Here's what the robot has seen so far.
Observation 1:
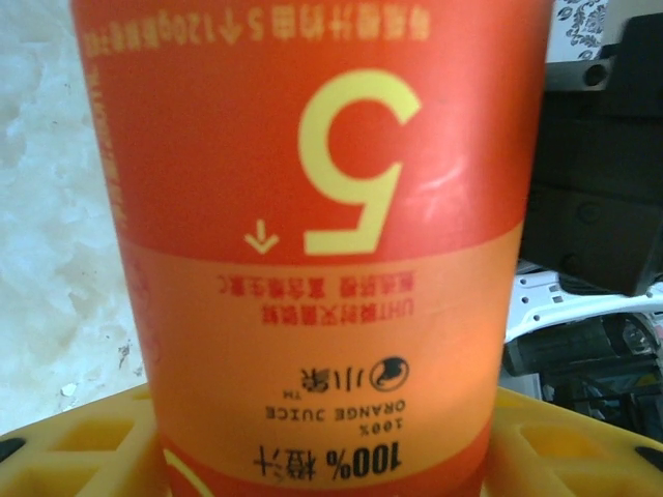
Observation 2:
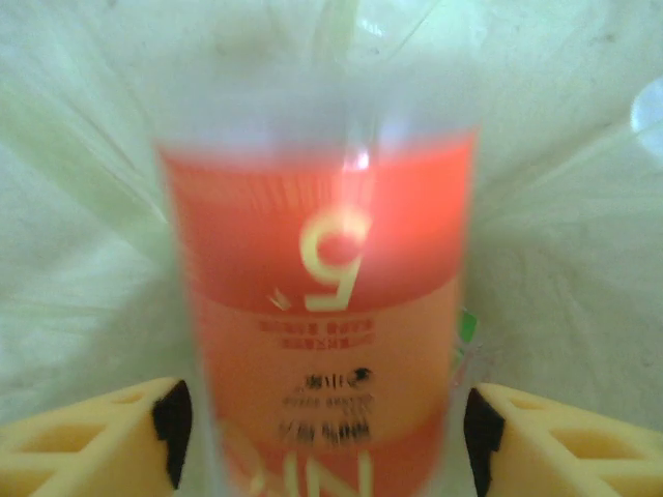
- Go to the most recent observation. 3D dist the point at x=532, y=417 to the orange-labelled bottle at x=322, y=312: 4.3 centimeters
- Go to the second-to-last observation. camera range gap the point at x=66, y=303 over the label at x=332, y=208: 22.1 centimeters
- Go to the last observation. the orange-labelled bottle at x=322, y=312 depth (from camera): 6.9 centimeters
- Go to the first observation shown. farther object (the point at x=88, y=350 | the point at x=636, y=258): the point at x=88, y=350
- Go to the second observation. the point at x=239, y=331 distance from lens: 7.3 centimeters
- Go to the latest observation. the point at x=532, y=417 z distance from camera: 7.2 centimeters
